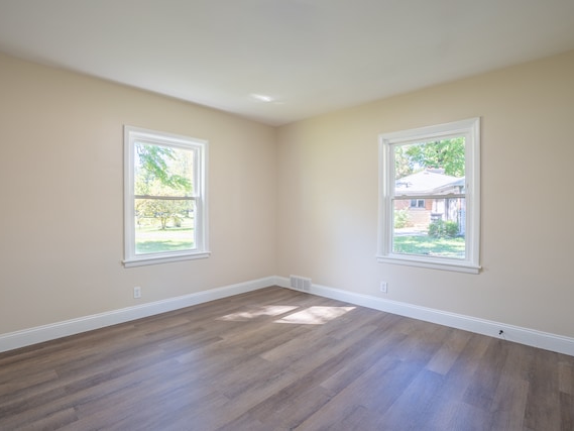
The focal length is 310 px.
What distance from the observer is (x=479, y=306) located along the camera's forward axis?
3292 mm

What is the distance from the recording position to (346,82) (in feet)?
11.1

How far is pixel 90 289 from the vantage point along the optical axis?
3229 mm

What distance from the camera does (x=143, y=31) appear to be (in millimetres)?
2387

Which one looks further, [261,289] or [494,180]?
[261,289]

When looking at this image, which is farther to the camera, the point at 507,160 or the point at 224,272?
the point at 224,272

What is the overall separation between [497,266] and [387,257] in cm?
114

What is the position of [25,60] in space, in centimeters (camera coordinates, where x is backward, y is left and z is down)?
(-280, 240, -142)

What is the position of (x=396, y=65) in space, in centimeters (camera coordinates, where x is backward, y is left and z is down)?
(-300, -105, -144)

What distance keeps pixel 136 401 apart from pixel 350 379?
1.54 meters

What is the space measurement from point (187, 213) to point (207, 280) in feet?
3.17

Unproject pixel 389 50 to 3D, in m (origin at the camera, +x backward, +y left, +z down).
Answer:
(-2.73, -0.89, -1.43)

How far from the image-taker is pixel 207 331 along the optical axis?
326 centimetres

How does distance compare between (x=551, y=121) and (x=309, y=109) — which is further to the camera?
(x=309, y=109)

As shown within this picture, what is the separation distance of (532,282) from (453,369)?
124 cm

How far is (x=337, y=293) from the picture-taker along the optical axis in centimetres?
443

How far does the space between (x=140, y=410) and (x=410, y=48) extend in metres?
3.43

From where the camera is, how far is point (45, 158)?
2.93 metres

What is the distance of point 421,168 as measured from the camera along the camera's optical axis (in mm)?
3771

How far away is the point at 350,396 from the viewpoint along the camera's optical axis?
7.18ft

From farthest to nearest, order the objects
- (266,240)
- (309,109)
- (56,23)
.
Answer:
(266,240) → (309,109) → (56,23)

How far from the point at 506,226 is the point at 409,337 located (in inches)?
57.5

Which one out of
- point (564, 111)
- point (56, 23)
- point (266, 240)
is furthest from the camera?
point (266, 240)
